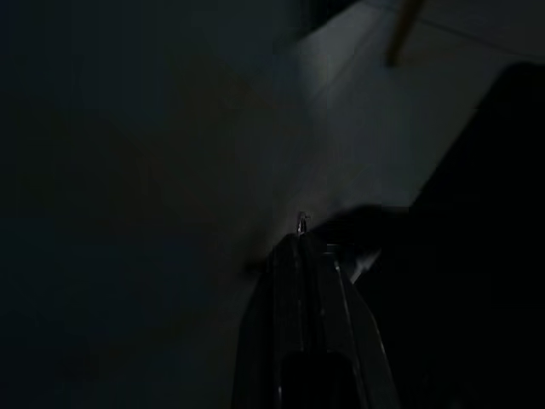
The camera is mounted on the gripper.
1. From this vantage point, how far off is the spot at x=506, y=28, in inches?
I'd say 31.9 inches.
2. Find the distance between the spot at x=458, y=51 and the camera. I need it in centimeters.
Its depth is about 81.9 centimeters.
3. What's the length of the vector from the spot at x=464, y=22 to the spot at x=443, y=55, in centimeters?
The distance is about 10.4 centimeters.
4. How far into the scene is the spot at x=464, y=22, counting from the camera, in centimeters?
It's 83.4 centimeters away.
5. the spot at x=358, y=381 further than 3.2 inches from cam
no
